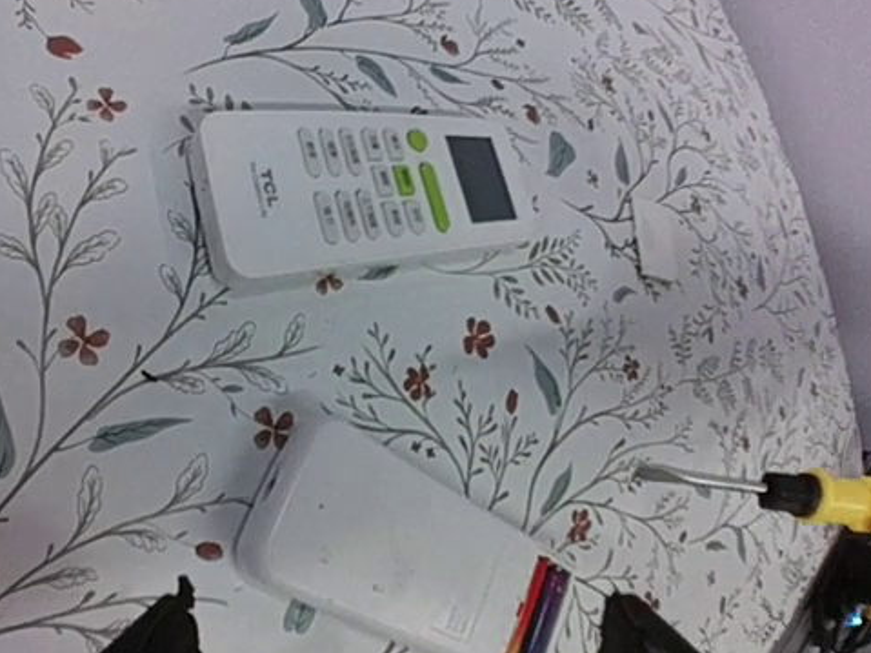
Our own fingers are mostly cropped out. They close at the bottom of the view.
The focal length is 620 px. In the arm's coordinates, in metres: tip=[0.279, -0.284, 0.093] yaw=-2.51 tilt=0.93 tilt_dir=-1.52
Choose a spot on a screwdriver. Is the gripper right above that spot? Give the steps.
Screwdriver: pixel (824, 499)
Going straight down, the gripper lands at: (216, 569)
Offset right in the image ≈ 0.145 m
Offset up in the image ≈ 0.013 m
Image right, in the arm's axes = (cos(yaw), sin(yaw)) = (cos(-2.51), sin(-2.51)) = (-0.807, -0.590)
Image up, in the arm's axes = (-sin(yaw), cos(yaw)) = (0.590, -0.807)
Move = offset right × image right + offset up × image up = 0.145 × (-0.807, -0.590) + 0.013 × (0.590, -0.807) = (-0.109, -0.096) m
Goal = tip + move = (0.279, -0.284) + (-0.109, -0.096) = (0.170, -0.380) m
Length of the move = √((-0.109)² + (-0.096)²) = 0.145 m
Lined up (within 0.02 m)? 0.145 ≥ 0.02, so no
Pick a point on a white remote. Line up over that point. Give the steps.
White remote: pixel (306, 193)
Going straight down, the gripper lands at: (216, 569)
Offset right in the image ≈ 0.016 m
Offset up in the image ≈ 0.115 m
Image right, in the arm's axes = (cos(yaw), sin(yaw)) = (cos(-2.51), sin(-2.51)) = (-0.807, -0.590)
Image up, in the arm's axes = (-sin(yaw), cos(yaw)) = (0.590, -0.807)
Move = offset right × image right + offset up × image up = 0.016 × (-0.807, -0.590) + 0.115 × (0.590, -0.807) = (0.055, -0.102) m
Goal = tip + move = (0.279, -0.284) + (0.055, -0.102) = (0.334, -0.386) m
Length of the move = √(0.055² + (-0.102)²) = 0.116 m
Lined up to begin with (within 0.02 m)? 0.116 ≥ 0.02, so no
